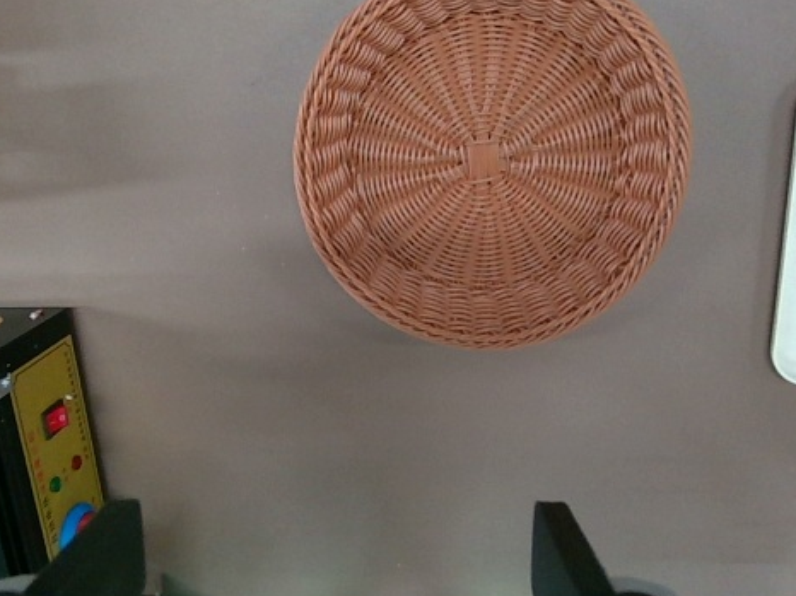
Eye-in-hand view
Measured against the claw, the basket seen at (492, 147) lies right.
In the gripper frame, the vertical correction needed to align with the basket seen at (492, 147) is 111 millimeters up.
